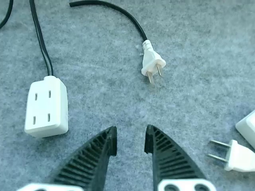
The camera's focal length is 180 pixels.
How long is the white outlet socket seen at 46,106, measured along its longest visible side? In inches, please.
=> 2.2
Estimate the true distance between the white two-prong plug seen at 152,63 and the white outlet socket seen at 46,106. In inches, please.
=> 4.0
how far away is the white two-prong plug seen at 152,63 from the camera in this shot
In inches, please.
=> 6.7
